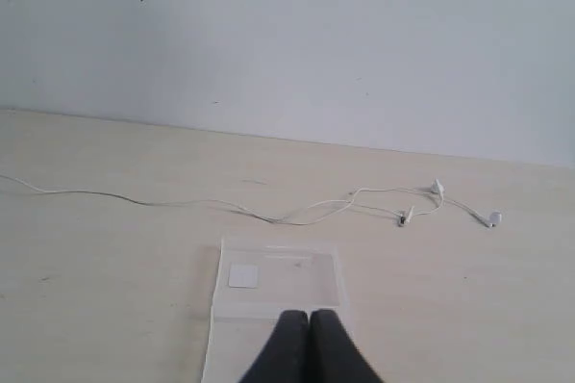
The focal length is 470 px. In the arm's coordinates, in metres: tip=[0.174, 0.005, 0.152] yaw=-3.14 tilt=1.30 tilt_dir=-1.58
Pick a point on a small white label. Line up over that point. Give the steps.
Small white label: at (244, 274)
Spot straight below the gripper: below the image
Error right in the image ~ -0.038 m
Error up in the image ~ 0.240 m
Image right, in the arm's axes = (cos(yaw), sin(yaw)) = (cos(-3.14), sin(-3.14)) = (-1.000, -0.002)
Image up, in the arm's axes = (-sin(yaw), cos(yaw)) = (0.002, -1.000)
Move = error right * image right + error up * image up = -0.038 * (-1.000, -0.002) + 0.240 * (0.002, -1.000) = (0.038, -0.240) m
Goal = tip + move = (0.174, 0.005) + (0.038, -0.240) = (0.212, -0.235) m
Distance to move = sqrt(0.038**2 + (-0.240)**2) = 0.243 m
Lined up already (within 0.02 m)? 0.243 >= 0.02, so no
